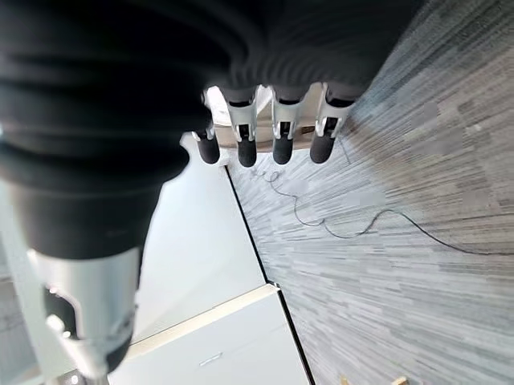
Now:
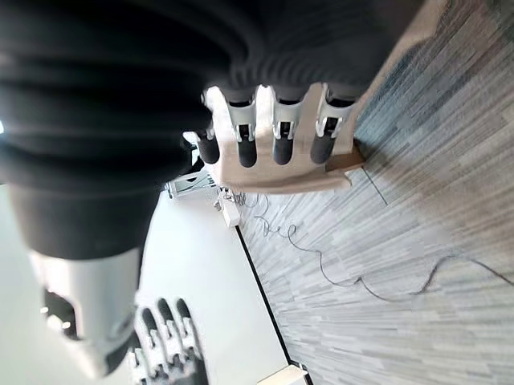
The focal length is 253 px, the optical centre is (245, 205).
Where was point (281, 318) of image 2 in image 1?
[262, 248]
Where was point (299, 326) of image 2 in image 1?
[275, 255]
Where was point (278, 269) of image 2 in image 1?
[261, 208]
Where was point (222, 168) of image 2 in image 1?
hidden
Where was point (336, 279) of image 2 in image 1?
[306, 220]
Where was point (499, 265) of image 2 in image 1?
[416, 218]
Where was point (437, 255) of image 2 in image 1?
[378, 207]
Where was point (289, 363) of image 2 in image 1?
[266, 282]
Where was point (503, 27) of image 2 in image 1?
[453, 31]
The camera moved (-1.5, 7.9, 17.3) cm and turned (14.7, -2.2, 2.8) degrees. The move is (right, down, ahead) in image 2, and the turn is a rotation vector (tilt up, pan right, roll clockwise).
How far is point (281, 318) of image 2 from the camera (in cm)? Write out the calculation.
In image 1: (262, 248)
Lens distortion: small
Corrected for the turn = (262, 248) rotated by (-14.7, 2.2, -2.8) degrees = (278, 319)
Disparity in x = 278 - 281 = -3 px, too small to triangulate
Depth ~ 218.8 cm
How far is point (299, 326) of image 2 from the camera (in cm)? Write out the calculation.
In image 1: (275, 255)
Lens distortion: small
Corrected for the turn = (275, 255) rotated by (-14.7, 2.2, -2.8) degrees = (292, 326)
Disparity in x = 292 - 299 = -7 px, too small to triangulate
Depth ~ 187.4 cm
